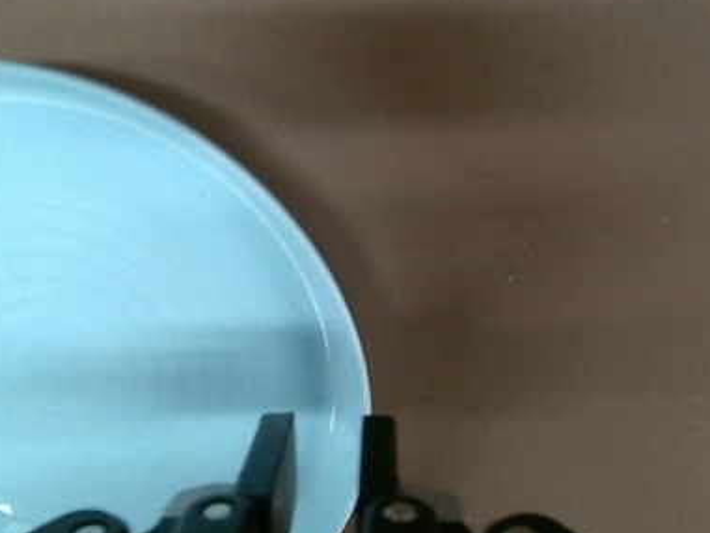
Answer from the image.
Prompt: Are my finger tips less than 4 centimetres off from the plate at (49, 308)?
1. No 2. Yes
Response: 1

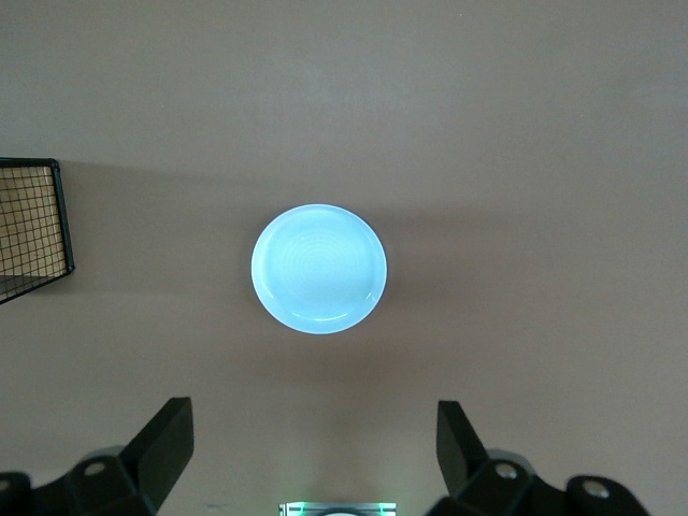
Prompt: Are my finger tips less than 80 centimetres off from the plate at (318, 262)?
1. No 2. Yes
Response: 2

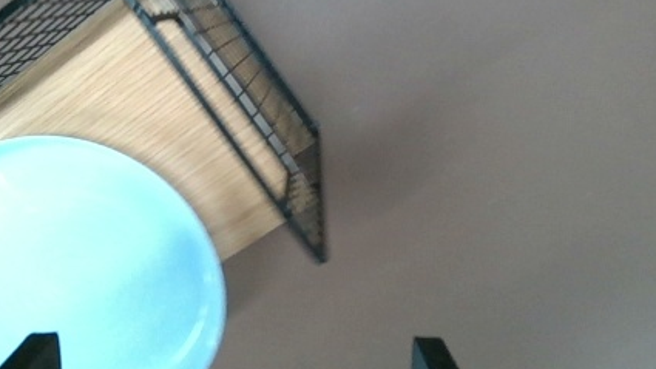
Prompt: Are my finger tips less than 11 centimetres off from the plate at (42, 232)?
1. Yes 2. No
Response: 2

